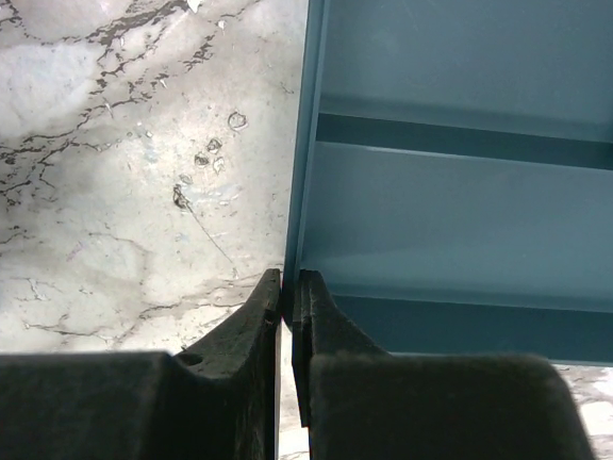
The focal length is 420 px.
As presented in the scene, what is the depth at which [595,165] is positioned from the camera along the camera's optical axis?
5.00 inches

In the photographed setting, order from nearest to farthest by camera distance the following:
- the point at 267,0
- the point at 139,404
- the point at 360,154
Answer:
the point at 139,404, the point at 267,0, the point at 360,154

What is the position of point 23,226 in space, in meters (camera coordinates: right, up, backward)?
(-0.104, 0.001, -0.154)

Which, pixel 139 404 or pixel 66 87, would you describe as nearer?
pixel 139 404

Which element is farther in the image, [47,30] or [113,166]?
[113,166]

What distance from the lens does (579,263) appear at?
6.42 inches

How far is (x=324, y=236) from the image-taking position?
0.510 ft

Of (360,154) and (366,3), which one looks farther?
(360,154)

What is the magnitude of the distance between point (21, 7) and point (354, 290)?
5.58 inches

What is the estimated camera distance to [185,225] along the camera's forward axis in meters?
0.15

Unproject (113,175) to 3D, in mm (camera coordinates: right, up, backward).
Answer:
(-66, 19, -144)

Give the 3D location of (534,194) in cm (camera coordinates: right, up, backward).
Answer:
(8.1, 1.3, -14.6)

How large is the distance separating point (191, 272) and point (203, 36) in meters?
0.09

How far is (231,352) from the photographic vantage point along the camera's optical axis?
0.254 ft

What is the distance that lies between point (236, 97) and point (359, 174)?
47 millimetres

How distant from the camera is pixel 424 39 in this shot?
0.397 ft

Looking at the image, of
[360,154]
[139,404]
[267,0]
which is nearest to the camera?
[139,404]

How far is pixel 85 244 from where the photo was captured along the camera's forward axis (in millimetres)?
159

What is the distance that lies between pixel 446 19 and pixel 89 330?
0.18 m

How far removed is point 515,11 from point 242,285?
0.13m

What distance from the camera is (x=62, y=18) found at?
0.12 meters

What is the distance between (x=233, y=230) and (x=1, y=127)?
0.08 metres

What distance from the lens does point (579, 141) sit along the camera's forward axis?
137 millimetres
